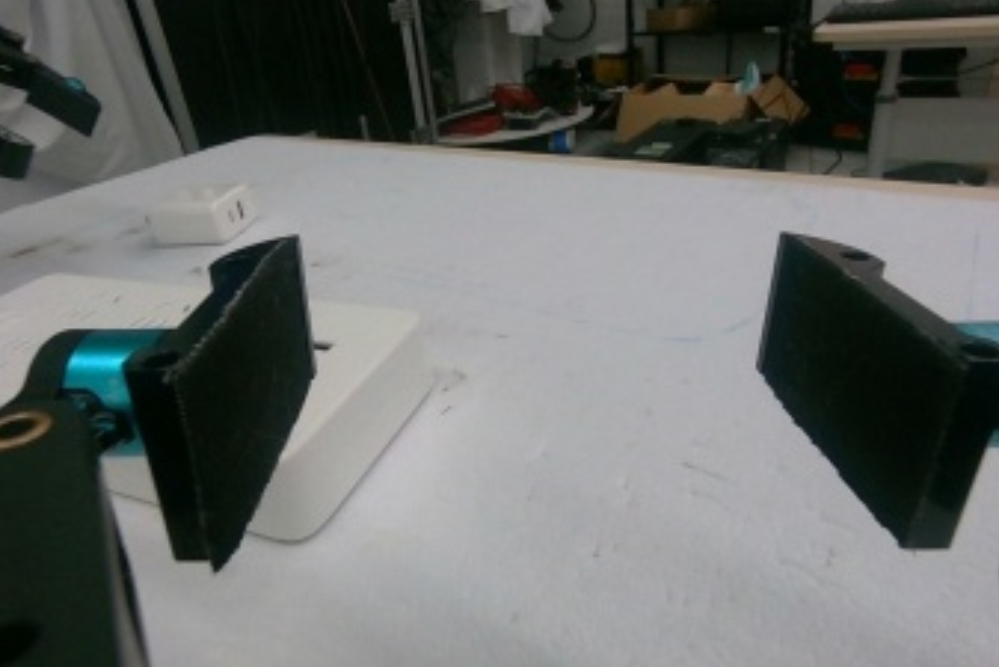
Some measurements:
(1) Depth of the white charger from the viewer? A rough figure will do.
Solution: 0.40 m
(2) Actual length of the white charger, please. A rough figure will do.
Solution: 0.07 m
